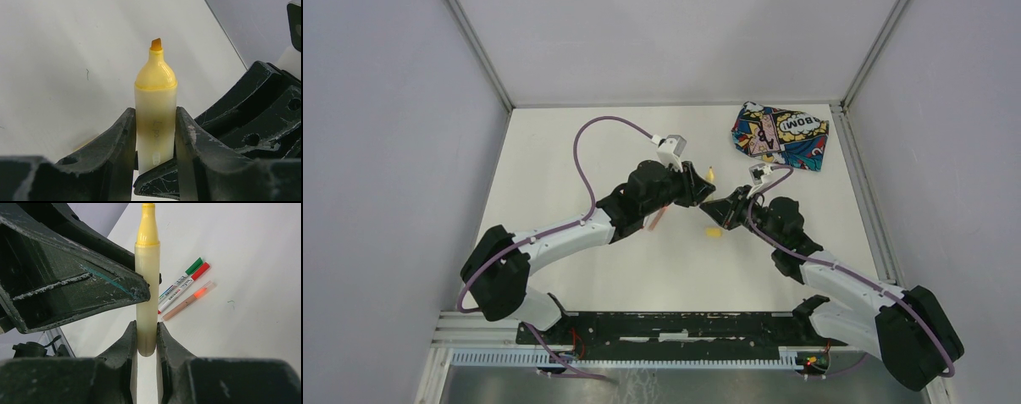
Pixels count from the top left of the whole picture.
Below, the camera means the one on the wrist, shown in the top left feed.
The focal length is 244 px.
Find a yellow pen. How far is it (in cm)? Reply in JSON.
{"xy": [155, 98], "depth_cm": 13.2}
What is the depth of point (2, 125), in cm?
27.2
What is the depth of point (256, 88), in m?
0.169
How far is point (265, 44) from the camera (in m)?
0.628
